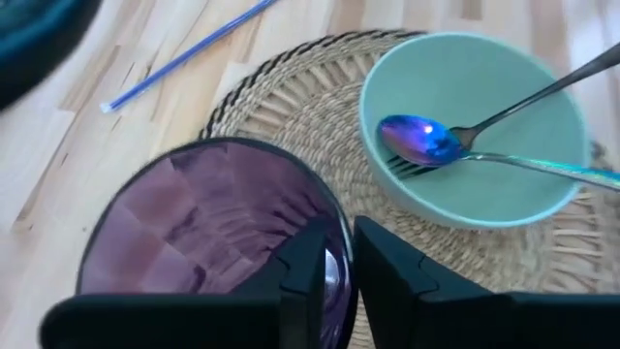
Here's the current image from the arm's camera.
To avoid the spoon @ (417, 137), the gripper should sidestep left.
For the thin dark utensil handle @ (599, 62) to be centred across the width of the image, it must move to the left.
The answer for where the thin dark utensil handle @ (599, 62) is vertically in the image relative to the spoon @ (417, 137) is up.
